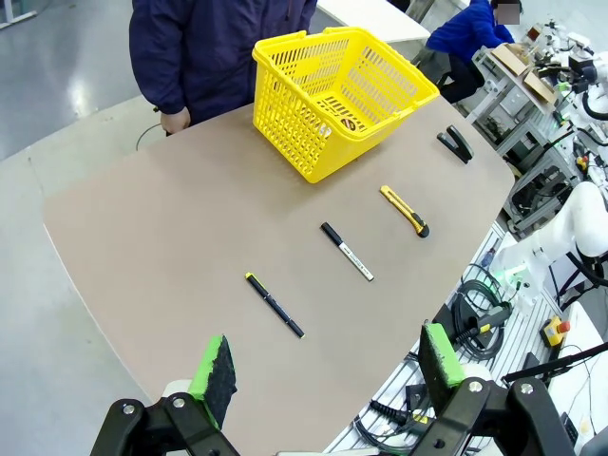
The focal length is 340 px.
Prompt: The pen at x=274, y=305 from the surface at x=490, y=196, distance?
[A] 30.6 cm [B] 72.8 cm [C] 112.2 cm [D] 47.2 cm
Response: [B] 72.8 cm

Prompt: Nearer to camera: the surface at x=212, y=134, or the pen at x=274, y=305?
[A] the pen at x=274, y=305 [B] the surface at x=212, y=134
Response: [A] the pen at x=274, y=305

Prompt: Camera distance of the surface at x=6, y=256?
[A] 110.6 cm [B] 201.9 cm [C] 368.4 cm [D] 60.6 cm
Response: [A] 110.6 cm

Prompt: What depth would a depth sensor at the camera report for the surface at x=206, y=179?
[A] 28.2 cm [B] 60.0 cm
Response: [B] 60.0 cm

Prompt: For this image, determine the depth of the surface at x=564, y=351.
[A] 84.1 cm [B] 50.5 cm [C] 18.3 cm [D] 30.4 cm
Response: [A] 84.1 cm

Prompt: Estimate how far from the lens the surface at x=338, y=208 is.
[A] 376.4 cm [B] 211.9 cm [C] 119.3 cm [D] 67.1 cm
Response: [D] 67.1 cm

